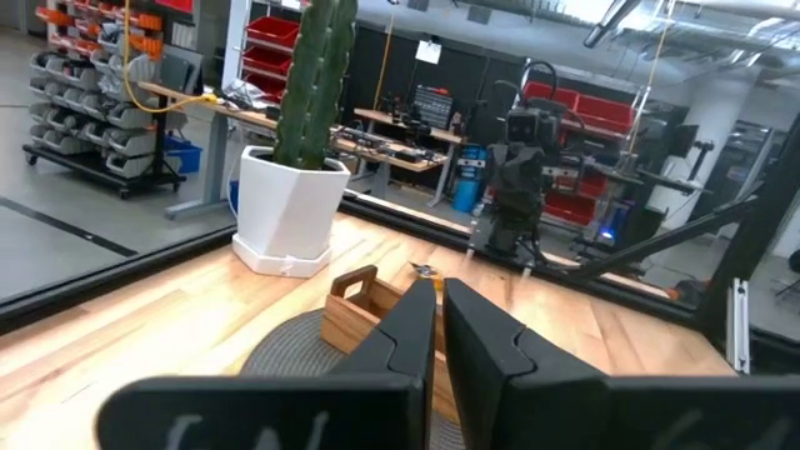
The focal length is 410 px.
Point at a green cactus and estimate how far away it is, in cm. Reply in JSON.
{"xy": [320, 56], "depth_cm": 44.9}
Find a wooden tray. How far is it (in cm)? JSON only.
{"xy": [354, 314], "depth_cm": 37.8}
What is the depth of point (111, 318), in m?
0.36
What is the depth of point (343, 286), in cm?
39.8
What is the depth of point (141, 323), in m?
0.36
